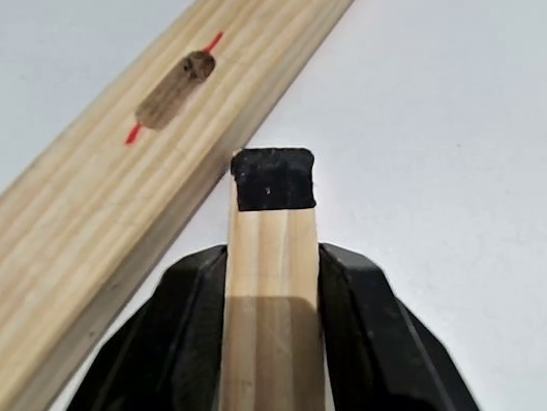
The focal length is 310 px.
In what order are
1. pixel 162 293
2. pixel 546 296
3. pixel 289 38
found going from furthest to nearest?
pixel 289 38 > pixel 546 296 > pixel 162 293

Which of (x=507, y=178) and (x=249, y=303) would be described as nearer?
(x=249, y=303)

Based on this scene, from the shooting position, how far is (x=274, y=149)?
104mm

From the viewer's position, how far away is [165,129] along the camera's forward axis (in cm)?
9.9

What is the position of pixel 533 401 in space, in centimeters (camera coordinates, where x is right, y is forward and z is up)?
(6.8, 7.8, -5.1)

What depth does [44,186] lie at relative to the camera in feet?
0.301

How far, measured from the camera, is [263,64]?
10.9 cm

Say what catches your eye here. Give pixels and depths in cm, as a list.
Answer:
- slotted loose leg [141,142]: 9.7 cm
- black-tipped crossbar [271,245]: 9.0 cm

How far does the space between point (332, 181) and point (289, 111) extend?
0.033 meters

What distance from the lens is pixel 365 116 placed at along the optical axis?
0.119m

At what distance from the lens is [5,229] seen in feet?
0.283

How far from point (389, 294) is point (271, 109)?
0.264 ft

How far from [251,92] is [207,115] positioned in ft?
0.054

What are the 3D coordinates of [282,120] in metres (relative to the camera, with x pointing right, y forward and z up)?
(0.003, 0.119, 0.031)

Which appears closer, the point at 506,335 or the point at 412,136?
the point at 506,335

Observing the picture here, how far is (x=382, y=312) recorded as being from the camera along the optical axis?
6.2 cm

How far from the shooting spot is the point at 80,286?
0.079 meters

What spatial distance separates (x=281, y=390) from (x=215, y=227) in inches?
2.05
